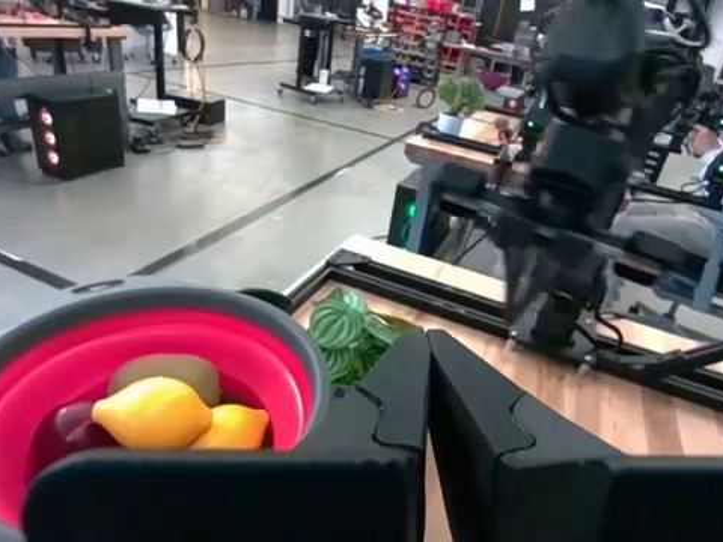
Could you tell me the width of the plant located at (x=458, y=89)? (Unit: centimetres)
17.8
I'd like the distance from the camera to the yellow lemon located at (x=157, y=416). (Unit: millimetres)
268
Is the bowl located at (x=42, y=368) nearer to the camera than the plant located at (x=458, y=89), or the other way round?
bowl
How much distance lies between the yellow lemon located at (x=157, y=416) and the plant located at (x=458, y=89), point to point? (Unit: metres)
1.819
